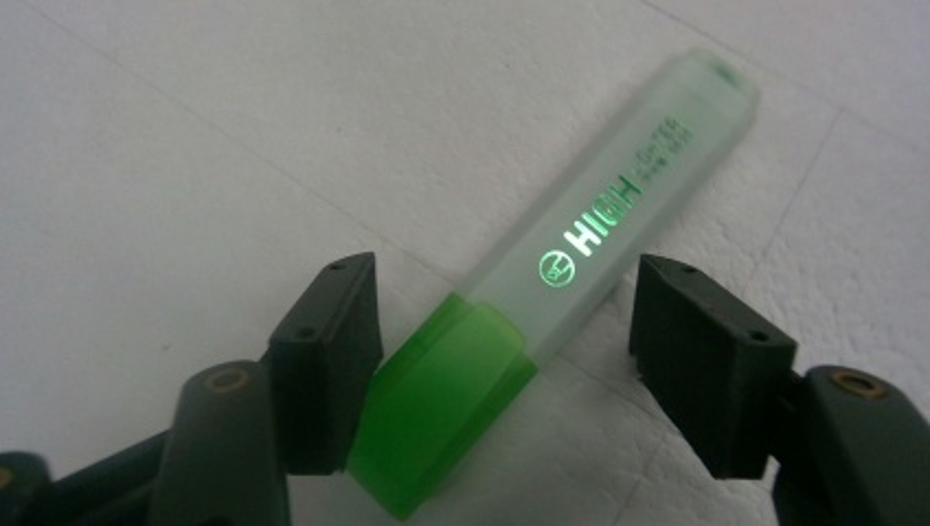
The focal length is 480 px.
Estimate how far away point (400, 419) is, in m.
0.086
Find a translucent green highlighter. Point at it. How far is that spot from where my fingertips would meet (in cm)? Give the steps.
Where the fingertips would meet: at (501, 290), depth ≈ 11.2 cm
Translucent green highlighter: at (459, 369), depth ≈ 8.9 cm
Forward = object depth - fingertip depth = 8.9 - 11.2 = -2.3 cm
Right of the fingertips ≈ -1.0 cm
Down from the fingertips ≈ 1.3 cm
Total distance = √(forward² + right² + down²) = √((-2.3)² + (-1.0)² + 1.3²) = 2.8 cm
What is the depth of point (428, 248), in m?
0.111
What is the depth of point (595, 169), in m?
0.100
